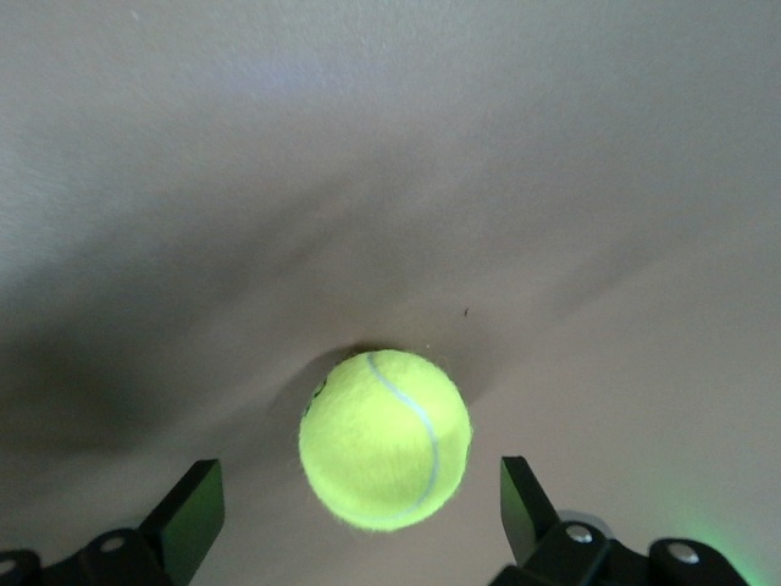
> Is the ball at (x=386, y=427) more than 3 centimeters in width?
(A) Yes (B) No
(A)
